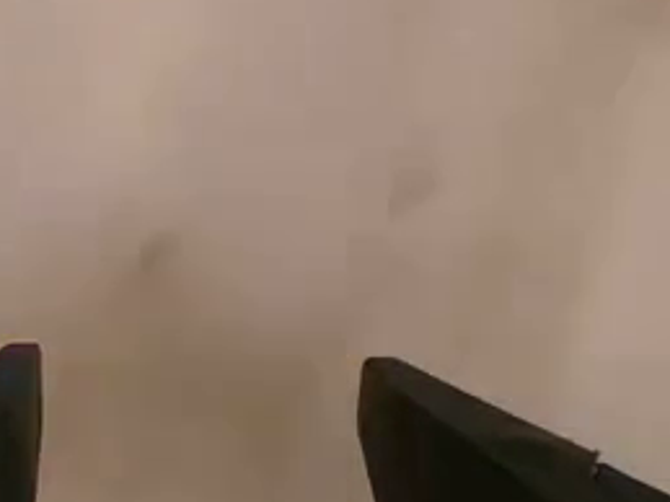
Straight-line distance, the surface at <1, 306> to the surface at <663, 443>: 134 mm.
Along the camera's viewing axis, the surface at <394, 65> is 174 mm out.
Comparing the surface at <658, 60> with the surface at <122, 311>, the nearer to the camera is the surface at <122, 311>.
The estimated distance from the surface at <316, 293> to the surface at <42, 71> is 69 mm.
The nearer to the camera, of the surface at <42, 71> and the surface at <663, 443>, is the surface at <42, 71>.
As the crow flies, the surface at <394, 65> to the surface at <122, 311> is 73 mm.
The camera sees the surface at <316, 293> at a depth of 167 mm.
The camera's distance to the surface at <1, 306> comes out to 151 mm.
